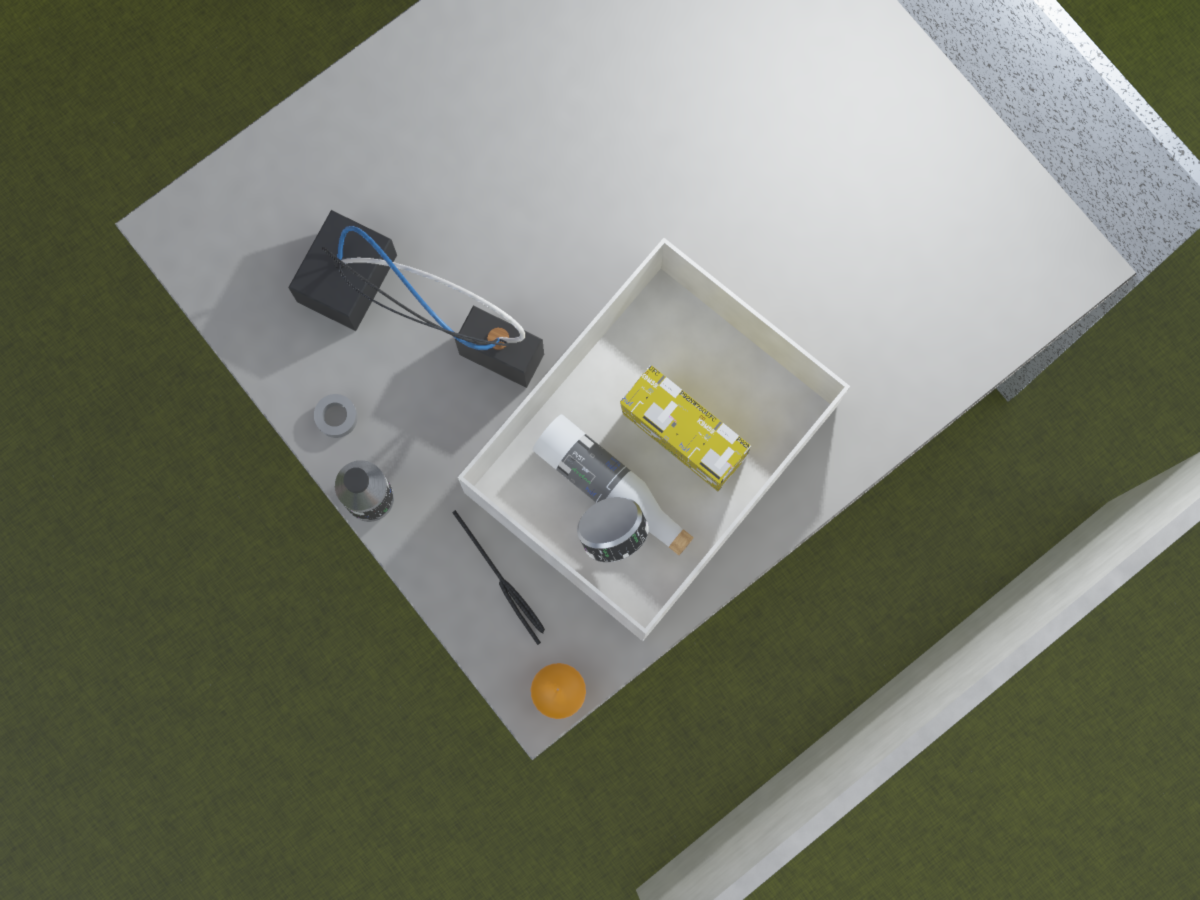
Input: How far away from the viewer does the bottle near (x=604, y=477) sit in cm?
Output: 228
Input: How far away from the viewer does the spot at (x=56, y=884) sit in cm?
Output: 301
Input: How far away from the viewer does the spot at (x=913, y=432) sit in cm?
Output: 236
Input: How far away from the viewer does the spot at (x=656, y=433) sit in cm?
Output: 226
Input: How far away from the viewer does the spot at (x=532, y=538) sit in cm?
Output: 221
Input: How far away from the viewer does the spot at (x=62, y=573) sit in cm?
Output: 310
